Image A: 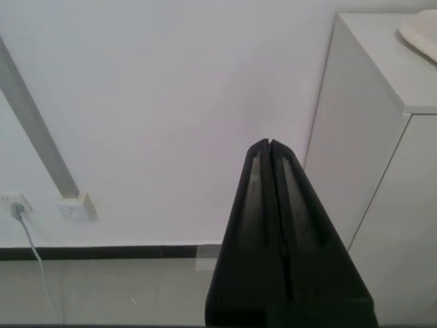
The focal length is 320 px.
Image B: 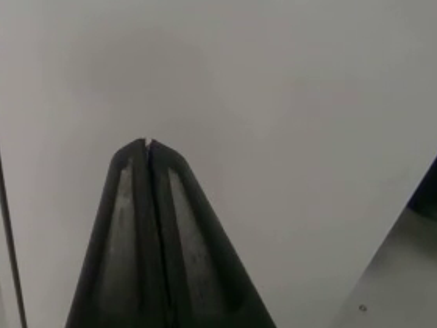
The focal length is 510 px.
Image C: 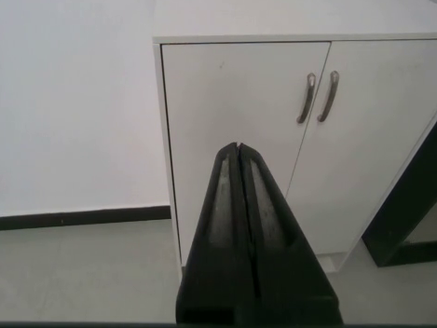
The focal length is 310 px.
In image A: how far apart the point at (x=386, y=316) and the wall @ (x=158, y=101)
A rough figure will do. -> The wall @ (x=158, y=101) lies at a distance from the point at (x=386, y=316) of about 63 cm.
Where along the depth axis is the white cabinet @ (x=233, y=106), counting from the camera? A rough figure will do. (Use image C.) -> The range from the camera to the white cabinet @ (x=233, y=106) is 44 cm.
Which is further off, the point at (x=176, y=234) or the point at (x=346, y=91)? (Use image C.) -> Of the pair the point at (x=176, y=234) and the point at (x=346, y=91), the one farther out is the point at (x=176, y=234).
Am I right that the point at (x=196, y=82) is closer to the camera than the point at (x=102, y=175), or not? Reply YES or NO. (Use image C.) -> YES
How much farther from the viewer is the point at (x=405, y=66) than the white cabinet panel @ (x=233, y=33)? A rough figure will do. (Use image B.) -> The point at (x=405, y=66) sits deeper in the scene than the white cabinet panel @ (x=233, y=33), by 4 cm.
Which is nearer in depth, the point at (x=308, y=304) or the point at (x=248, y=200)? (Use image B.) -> Between the point at (x=308, y=304) and the point at (x=248, y=200), the lens is nearest to the point at (x=248, y=200).
